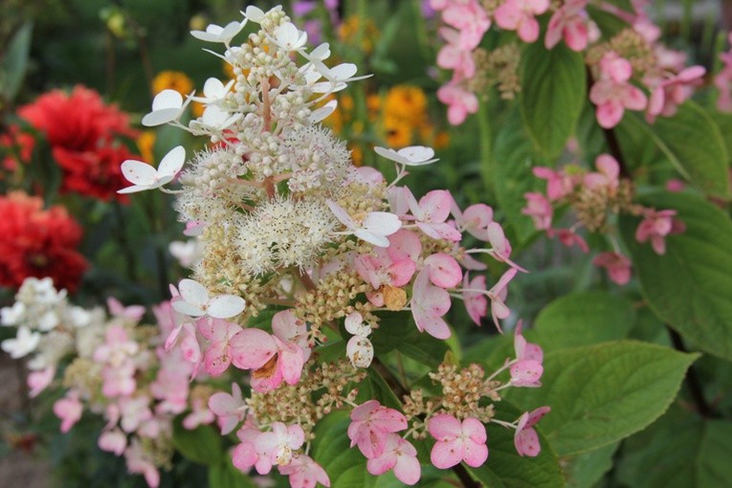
Measured side to side, is the white blossom cluster near (261, 146) larger than 4.8 cm?
yes
Is the breadth of the pink sterile floret near (615, 91) smaller than 1 cm?
no
Jaw opening for the pink hydrangea flower near (270, 355)?
2.6 cm
Tell me how long the blurred red flower near (83, 140) is, end to end.
8.9 cm
For this photo, is the blurred red flower near (83, 140) or the green leaf near (604, 392) closer to the camera?
the green leaf
camera to the pink hydrangea flower near (270, 355) distance pls
42.7 cm
